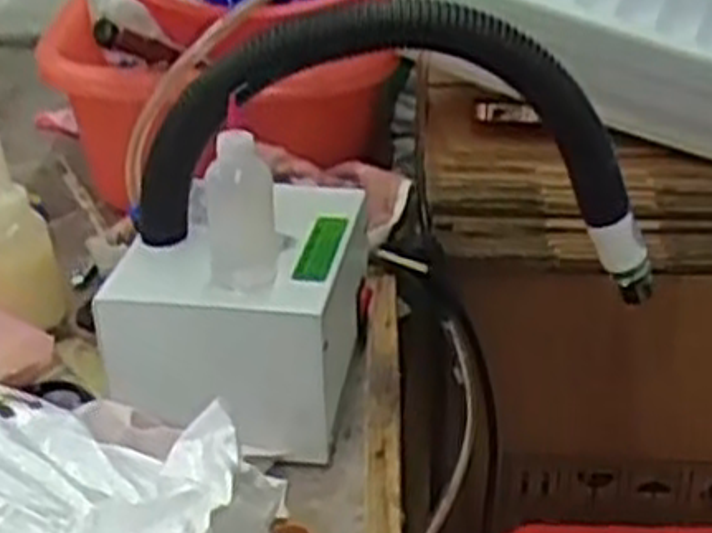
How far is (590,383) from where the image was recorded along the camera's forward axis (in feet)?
3.167

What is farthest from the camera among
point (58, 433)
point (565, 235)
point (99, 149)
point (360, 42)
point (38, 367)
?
point (99, 149)

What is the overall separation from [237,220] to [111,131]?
0.314m

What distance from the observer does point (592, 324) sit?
35.65 inches

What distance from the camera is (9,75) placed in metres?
1.388

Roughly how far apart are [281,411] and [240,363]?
36 millimetres

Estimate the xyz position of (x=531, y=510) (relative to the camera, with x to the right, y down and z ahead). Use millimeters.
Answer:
(147, 205, 982)

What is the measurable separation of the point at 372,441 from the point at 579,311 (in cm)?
28.7

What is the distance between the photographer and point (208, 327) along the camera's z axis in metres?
0.652

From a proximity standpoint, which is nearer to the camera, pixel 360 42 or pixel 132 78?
pixel 360 42

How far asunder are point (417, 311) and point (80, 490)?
346mm

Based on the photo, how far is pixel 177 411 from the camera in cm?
68.9

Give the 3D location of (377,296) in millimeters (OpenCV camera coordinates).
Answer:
(15, 20, 807)

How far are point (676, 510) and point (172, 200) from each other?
0.506 metres

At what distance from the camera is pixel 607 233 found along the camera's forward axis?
67.3 cm

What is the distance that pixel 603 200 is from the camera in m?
0.681

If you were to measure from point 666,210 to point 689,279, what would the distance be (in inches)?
2.34

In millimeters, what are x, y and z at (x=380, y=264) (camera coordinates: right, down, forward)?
(18, -1, 829)

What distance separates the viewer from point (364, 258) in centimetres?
79.7

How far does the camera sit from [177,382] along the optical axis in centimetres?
67.4

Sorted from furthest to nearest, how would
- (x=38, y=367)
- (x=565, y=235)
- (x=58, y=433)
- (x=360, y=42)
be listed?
(x=565, y=235), (x=38, y=367), (x=360, y=42), (x=58, y=433)

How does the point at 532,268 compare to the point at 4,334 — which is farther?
the point at 532,268

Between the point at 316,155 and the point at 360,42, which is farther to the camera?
the point at 316,155
